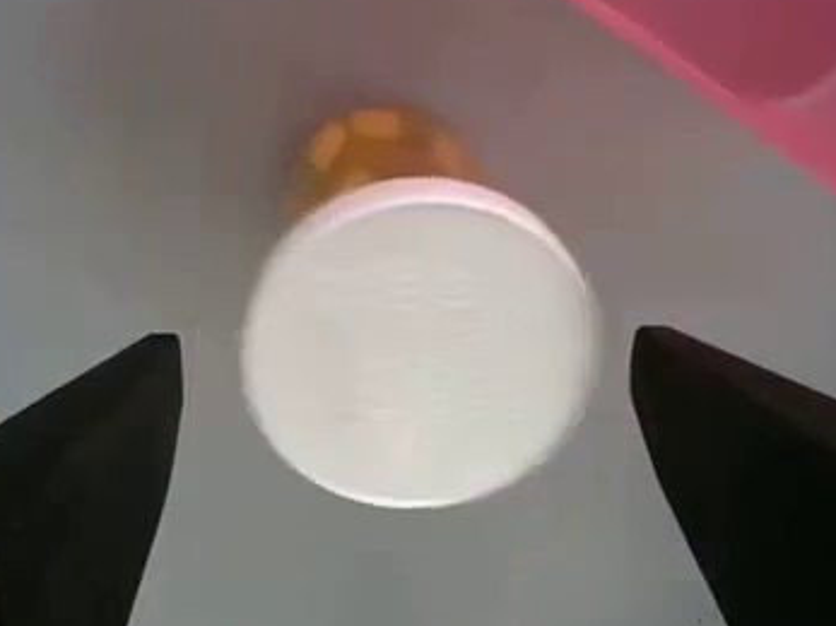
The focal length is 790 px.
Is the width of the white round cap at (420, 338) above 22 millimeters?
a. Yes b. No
a

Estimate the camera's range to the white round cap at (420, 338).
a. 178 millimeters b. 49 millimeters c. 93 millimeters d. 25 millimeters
c

